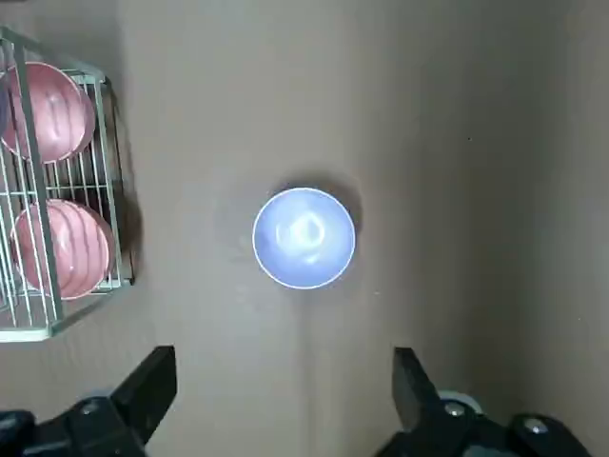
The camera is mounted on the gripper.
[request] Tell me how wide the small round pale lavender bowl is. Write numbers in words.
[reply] Five inches
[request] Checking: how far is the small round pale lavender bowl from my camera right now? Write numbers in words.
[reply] Twenty inches
